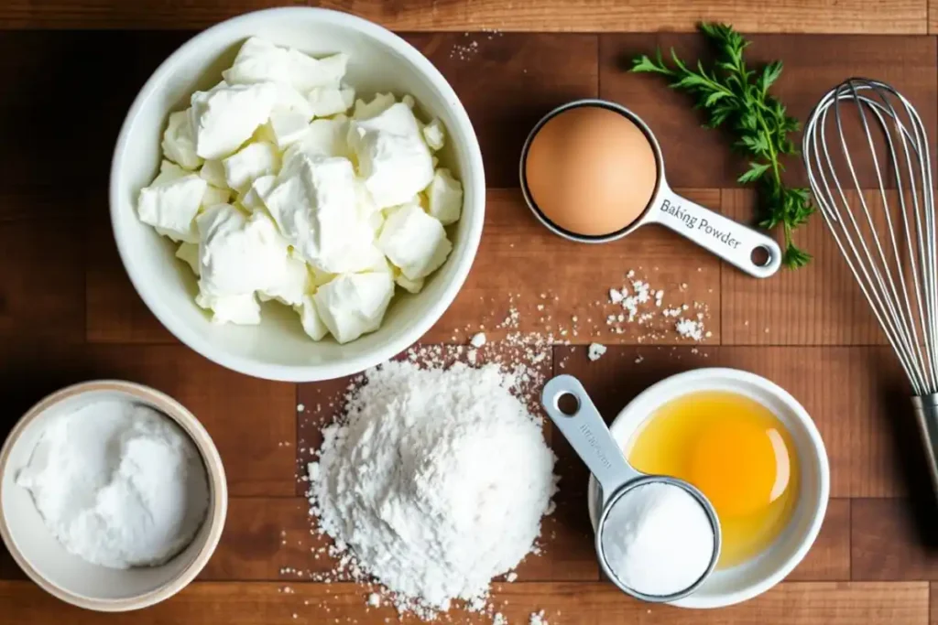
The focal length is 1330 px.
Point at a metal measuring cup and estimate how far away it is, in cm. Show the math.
Location: (670, 210)
Opposite edges: (528, 139), (780, 264)
Apparent span = √((780 − 528)² + (264 − 139)²) = 281 px
Actual span ≈ 10.3 cm
Distance = focal length × actual span ÷ apparent span = 1330 × 10.3 ÷ 281 = 48.8 cm
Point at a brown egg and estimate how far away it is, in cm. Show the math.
Location: (591, 170)
Opposite edges: (535, 137), (648, 204)
Apparent span = √((648 − 535)² + (204 − 137)²) = 131 px
Actual span ≈ 4.6 cm
Distance = focal length × actual span ÷ apparent span = 1330 × 4.6 ÷ 131 = 46.7 cm
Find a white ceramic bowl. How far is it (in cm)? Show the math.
Location: (281, 322)
Opposite edges: (234, 367), (349, 16)
Apparent span = √((349 − 234)² + (367 − 16)²) = 369 px
Actual span ≈ 12.2 cm
Distance = focal length × actual span ÷ apparent span = 1330 × 12.2 ÷ 369 = 44.0 cm
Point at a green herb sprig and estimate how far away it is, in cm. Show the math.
Location: (747, 123)
Opposite edges: (700, 26), (811, 258)
Apparent span = √((811 − 700)² + (258 − 26)²) = 257 px
Actual span ≈ 9.4 cm
Distance = focal length × actual span ÷ apparent span = 1330 × 9.4 ÷ 257 = 48.6 cm
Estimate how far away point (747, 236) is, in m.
0.49
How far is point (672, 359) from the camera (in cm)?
49.5
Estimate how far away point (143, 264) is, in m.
0.44
